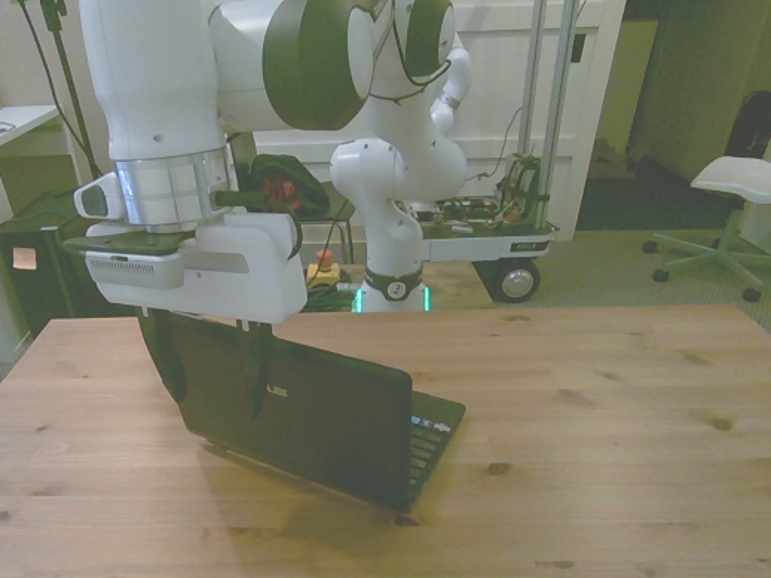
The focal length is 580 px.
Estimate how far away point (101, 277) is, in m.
0.498
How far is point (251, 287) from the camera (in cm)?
42.4
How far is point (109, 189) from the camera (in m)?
0.424
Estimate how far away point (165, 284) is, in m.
0.465
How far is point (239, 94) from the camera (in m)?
0.433
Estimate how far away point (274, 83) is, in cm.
41.6
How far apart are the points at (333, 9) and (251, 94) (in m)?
0.081
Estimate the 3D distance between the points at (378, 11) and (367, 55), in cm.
8.9
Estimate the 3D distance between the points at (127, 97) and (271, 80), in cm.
10.3
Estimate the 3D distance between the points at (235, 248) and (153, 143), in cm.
8.8
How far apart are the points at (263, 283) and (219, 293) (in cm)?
4.4
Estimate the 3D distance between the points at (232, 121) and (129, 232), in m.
0.121
